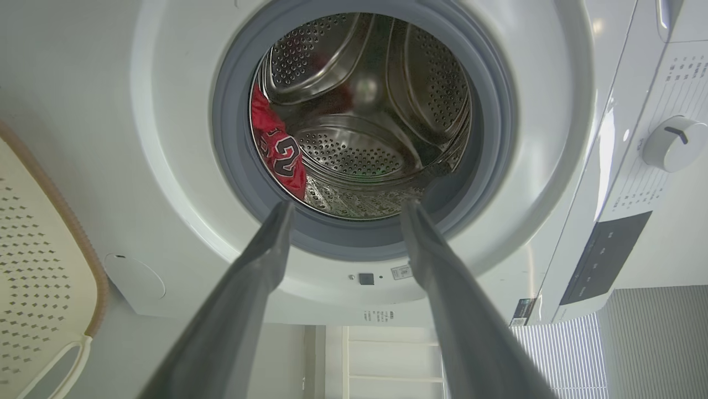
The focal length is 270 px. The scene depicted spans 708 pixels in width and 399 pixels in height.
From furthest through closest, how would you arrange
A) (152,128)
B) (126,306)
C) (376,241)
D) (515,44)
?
(126,306), (376,241), (152,128), (515,44)

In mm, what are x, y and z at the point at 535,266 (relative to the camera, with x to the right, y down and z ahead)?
(249, 101, 365)

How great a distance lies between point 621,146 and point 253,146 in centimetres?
45.7

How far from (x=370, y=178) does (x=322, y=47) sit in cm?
35.8

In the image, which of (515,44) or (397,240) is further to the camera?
(397,240)

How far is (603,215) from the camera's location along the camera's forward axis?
32.5cm

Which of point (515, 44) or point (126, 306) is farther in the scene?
point (126, 306)

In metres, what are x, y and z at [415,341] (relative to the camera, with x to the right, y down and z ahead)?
(0.487, 1.138, 2.077)

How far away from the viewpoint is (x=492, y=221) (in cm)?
35.4

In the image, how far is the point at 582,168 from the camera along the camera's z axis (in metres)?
0.29

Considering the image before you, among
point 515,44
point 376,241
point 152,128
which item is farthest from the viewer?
point 376,241

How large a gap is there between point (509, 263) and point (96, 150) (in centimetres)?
55.3

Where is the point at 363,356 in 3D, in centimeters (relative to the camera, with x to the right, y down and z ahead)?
(9.0, 123.8, 205.5)

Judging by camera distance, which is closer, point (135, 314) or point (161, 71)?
point (161, 71)

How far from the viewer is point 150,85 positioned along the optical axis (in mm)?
303

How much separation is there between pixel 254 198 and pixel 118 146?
0.17 metres

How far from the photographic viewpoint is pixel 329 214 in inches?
17.95

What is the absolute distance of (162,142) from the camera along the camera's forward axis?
0.34 meters

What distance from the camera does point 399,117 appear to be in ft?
2.24

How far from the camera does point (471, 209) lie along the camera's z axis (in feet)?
1.15

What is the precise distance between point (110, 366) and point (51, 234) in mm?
330

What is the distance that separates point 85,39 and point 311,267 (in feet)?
1.25

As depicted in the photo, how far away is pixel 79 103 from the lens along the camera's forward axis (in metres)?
0.30
